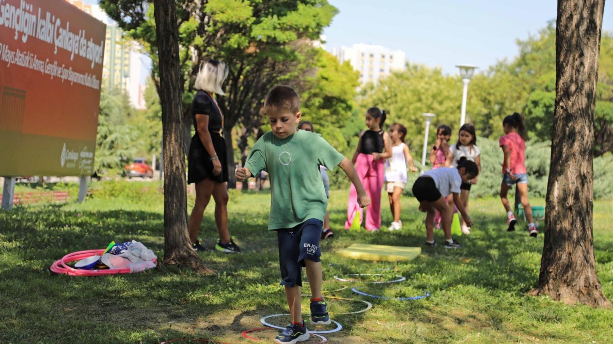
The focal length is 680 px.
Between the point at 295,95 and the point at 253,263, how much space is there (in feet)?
11.0

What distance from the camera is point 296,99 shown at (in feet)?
15.2

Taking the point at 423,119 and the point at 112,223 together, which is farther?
the point at 423,119

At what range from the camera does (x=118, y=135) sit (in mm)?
51002

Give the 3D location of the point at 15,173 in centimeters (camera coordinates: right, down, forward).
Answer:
(-441, 2, 1039)

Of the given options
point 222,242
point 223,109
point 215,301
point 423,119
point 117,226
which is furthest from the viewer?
point 423,119

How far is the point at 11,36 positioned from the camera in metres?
9.90

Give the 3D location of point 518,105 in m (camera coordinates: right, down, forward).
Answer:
(18.13, -5.69, 58.14)

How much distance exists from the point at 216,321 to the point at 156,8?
10.3 feet

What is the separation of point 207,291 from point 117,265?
115 centimetres

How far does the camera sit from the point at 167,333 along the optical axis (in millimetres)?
4502

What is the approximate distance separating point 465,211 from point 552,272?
4392mm

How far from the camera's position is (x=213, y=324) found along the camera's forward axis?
4875 mm

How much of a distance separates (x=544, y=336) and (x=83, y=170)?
416 inches

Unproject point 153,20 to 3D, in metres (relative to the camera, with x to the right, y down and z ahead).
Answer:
(-5.43, -5.36, 24.21)

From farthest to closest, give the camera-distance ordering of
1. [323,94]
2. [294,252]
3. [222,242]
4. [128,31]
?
[323,94]
[128,31]
[222,242]
[294,252]

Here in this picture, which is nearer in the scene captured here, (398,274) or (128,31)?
(398,274)

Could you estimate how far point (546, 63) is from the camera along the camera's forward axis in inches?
2388

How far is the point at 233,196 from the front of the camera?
19.7 meters

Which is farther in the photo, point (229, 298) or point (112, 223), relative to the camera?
point (112, 223)

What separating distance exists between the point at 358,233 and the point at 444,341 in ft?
20.5

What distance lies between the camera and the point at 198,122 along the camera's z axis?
7.61 meters

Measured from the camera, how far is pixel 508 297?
623 cm
